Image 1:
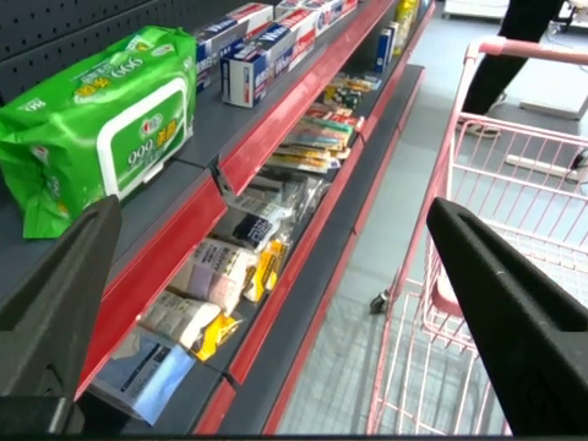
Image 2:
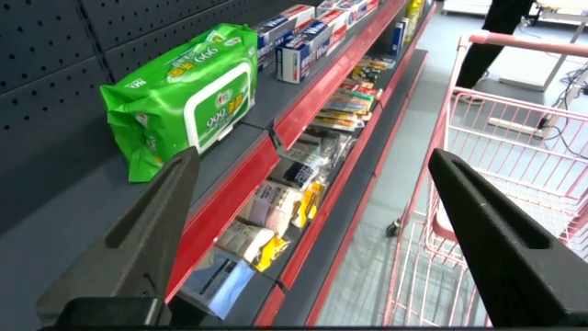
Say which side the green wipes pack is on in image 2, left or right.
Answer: left
